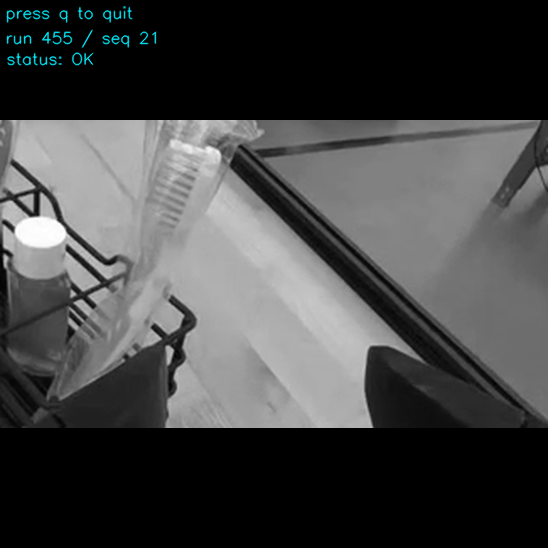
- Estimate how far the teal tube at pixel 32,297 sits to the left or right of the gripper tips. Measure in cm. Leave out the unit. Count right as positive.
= -9.5
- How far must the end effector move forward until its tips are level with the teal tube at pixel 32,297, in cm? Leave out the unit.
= 13.6
